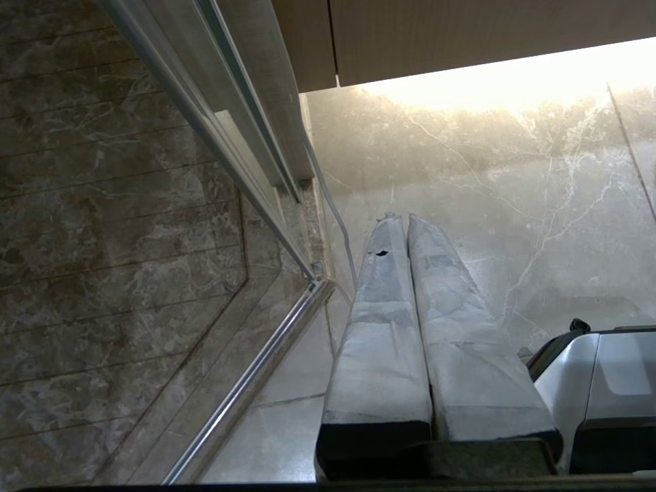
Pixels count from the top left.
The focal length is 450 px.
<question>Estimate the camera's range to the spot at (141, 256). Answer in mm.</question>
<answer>Roughly 752 millimeters.</answer>
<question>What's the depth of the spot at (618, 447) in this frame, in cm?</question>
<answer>42 centimeters.</answer>
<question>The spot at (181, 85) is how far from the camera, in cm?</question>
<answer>23 centimeters from the camera.</answer>
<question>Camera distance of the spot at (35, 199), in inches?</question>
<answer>Around 32 inches.</answer>
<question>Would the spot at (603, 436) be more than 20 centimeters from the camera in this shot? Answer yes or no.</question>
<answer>Yes</answer>
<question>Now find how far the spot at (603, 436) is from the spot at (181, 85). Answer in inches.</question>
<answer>Looks like 19 inches.</answer>
